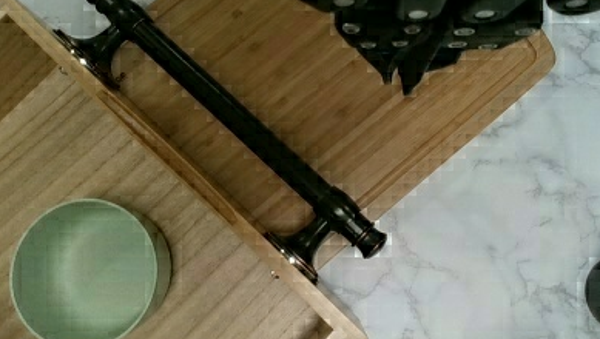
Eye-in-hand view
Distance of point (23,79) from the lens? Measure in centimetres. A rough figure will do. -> 41 cm
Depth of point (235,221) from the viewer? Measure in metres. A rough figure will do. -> 0.33 m
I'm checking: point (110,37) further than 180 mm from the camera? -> Yes
